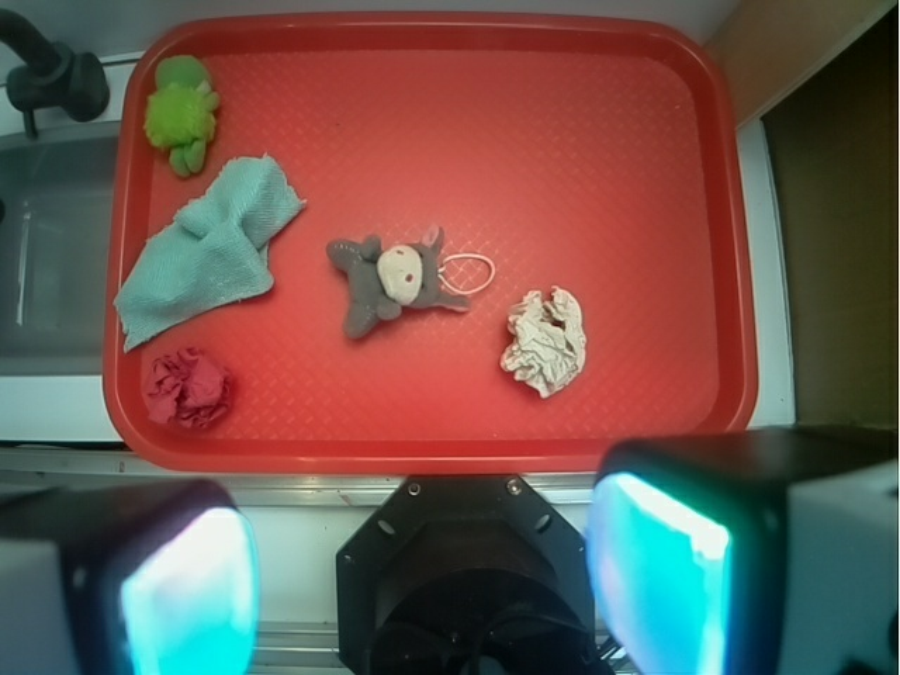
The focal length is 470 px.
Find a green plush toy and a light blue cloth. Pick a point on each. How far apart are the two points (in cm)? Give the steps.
Green plush toy: pixel (180, 114), depth ≈ 28.2 cm
Light blue cloth: pixel (204, 253), depth ≈ 26.5 cm
Difference across the image ≈ 9.7 cm
Depth difference = 28.2 − 26.5 = 1.7 cm
Straight-line distance = √(difference across the image² + depth difference²) = √(9.7² + 1.7²) = 9.8 cm
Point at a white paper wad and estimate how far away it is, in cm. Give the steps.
Location: (547, 342)
Opposite edges: (537, 391), (555, 288)
Apparent size = √((555 − 537)² + (391 − 288)²) = 105 px
True size ≈ 6.4 cm
Depth = focal length × true size / apparent size = 470 × 6.4 / 105 = 28.6 cm
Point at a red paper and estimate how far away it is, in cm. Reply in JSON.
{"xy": [187, 390], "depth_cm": 25.8}
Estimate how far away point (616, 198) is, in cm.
30.2
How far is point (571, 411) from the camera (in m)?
0.289
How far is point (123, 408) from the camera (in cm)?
27.3
